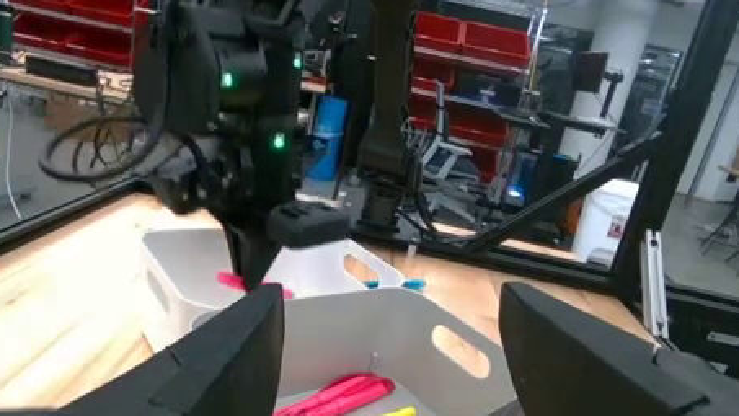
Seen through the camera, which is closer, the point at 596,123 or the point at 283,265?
the point at 283,265

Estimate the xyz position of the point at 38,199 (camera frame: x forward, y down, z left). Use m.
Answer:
(2.819, -0.045, 1.823)

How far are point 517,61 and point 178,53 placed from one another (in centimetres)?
423.9

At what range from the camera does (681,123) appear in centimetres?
71.2

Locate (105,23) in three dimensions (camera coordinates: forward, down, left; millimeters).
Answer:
(3387, -1204, 1728)

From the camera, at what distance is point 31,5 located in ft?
10.802

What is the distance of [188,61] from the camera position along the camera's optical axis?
310 millimetres

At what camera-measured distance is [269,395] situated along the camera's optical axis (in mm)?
91

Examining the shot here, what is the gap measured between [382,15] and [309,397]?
427mm

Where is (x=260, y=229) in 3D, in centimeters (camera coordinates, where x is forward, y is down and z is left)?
(40.0, 1.6, 8.4)

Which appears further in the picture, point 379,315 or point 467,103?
point 467,103

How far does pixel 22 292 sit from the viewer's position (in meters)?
0.451

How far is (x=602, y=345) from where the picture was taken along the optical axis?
0.077m

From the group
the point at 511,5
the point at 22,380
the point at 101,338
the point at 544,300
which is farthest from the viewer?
the point at 511,5

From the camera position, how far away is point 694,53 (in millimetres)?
691

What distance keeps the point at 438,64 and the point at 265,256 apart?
4134 millimetres

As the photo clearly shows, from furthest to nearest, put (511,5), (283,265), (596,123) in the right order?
(511,5) → (596,123) → (283,265)

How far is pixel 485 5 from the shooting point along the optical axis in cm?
442.2

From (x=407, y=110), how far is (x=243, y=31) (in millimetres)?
379

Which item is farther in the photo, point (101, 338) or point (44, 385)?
point (101, 338)

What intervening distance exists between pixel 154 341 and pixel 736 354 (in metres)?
0.797

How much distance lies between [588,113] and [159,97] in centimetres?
413.9

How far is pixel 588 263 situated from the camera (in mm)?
843
